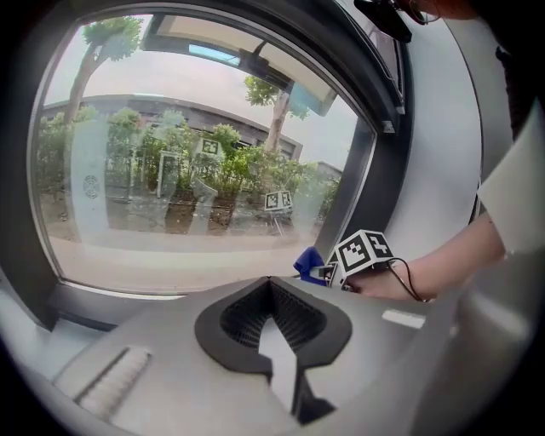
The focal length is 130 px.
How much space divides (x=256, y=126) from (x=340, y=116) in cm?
27.5

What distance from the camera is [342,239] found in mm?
455

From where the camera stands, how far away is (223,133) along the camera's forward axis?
230 millimetres

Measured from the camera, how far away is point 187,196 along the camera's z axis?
26.7cm

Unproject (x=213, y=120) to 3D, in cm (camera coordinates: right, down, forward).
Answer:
(-11.3, -18.9, 20.6)

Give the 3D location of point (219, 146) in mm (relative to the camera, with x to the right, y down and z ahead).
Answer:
(-108, -148, 242)

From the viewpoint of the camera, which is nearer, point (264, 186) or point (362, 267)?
point (362, 267)

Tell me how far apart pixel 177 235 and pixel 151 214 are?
0.09 m

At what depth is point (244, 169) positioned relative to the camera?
296 millimetres

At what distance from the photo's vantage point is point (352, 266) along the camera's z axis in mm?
190

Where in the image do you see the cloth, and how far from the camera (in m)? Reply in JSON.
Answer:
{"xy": [308, 261], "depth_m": 0.323}

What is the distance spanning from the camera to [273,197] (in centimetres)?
37.6

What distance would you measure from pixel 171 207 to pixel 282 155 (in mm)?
300

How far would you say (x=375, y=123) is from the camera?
0.963ft

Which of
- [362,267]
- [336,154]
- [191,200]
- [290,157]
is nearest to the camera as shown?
[362,267]

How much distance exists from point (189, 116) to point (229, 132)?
3.39 inches

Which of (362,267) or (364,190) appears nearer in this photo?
(362,267)

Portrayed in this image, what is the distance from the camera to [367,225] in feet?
1.34

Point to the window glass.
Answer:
[195, 170]
